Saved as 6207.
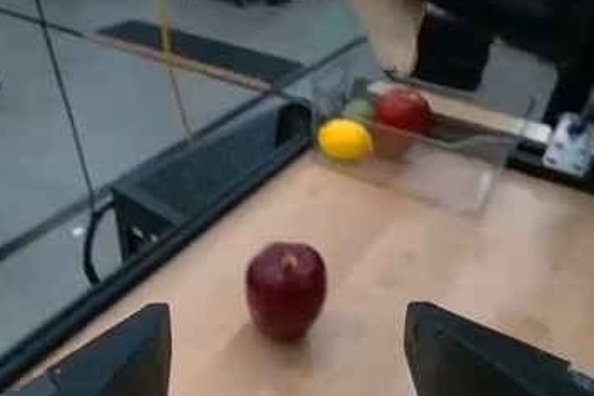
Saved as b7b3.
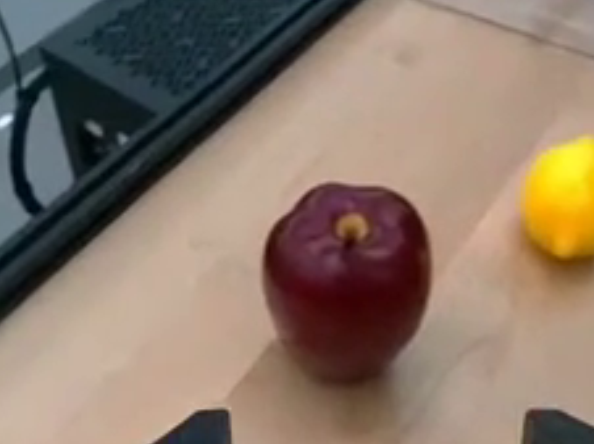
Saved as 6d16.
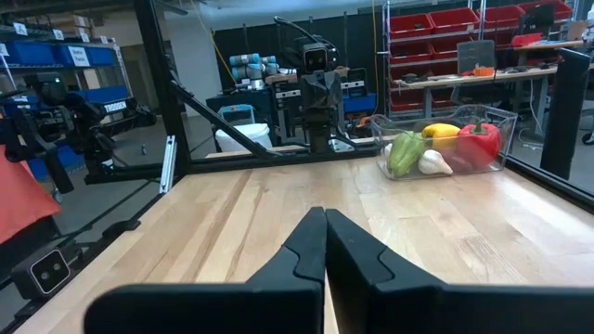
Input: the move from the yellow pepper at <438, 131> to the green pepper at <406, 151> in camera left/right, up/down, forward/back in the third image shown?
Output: 8.7 centimeters to the left, 4.7 centimeters down, 5.4 centimeters back
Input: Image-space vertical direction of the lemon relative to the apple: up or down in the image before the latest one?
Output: Up
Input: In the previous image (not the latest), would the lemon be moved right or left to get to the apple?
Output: Left
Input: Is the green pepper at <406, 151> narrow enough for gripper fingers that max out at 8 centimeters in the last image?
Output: Yes
